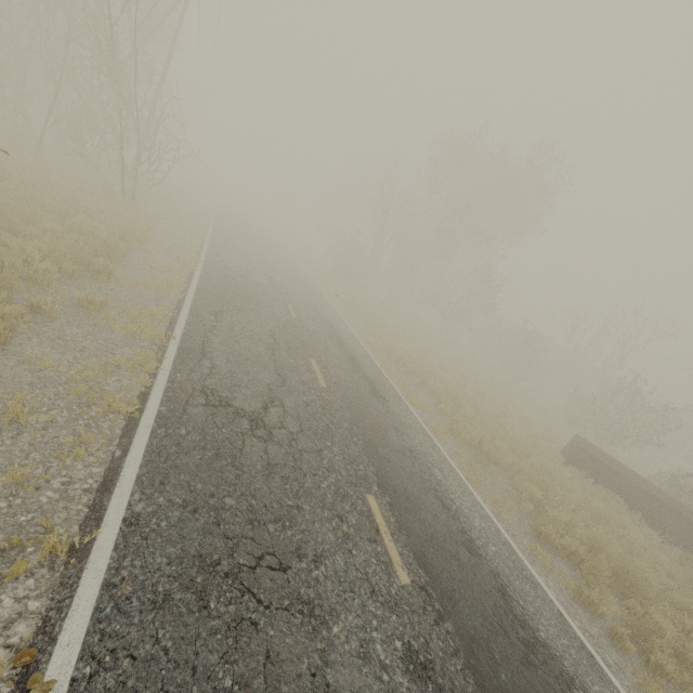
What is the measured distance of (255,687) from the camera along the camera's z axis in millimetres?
2941

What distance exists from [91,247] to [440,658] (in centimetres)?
1118

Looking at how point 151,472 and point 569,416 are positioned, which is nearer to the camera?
point 151,472

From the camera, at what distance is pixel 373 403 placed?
32.0 ft

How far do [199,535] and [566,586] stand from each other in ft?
24.7

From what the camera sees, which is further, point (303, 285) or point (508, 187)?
point (508, 187)

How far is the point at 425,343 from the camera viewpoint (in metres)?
24.3

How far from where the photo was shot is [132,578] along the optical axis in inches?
127

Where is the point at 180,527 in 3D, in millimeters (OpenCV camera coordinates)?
(-1851, 2020, 3859)

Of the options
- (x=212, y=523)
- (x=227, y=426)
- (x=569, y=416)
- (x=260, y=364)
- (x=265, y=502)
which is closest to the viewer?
(x=212, y=523)

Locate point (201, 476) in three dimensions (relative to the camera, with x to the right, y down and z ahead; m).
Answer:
(-1.92, 1.73, 4.60)

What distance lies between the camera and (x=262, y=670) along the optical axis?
3.06m

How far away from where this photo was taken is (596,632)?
632cm

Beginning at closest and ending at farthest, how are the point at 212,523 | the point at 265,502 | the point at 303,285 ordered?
1. the point at 212,523
2. the point at 265,502
3. the point at 303,285

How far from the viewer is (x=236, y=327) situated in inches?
377

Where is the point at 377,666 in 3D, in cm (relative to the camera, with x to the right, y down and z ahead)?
(32, 328, 356)

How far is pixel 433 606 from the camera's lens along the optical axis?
4.58 m

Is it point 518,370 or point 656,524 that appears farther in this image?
point 518,370

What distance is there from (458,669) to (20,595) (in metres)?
4.45

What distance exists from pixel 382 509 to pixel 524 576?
10.2 feet

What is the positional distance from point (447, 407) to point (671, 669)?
8029 millimetres

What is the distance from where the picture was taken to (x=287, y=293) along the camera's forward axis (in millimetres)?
15945
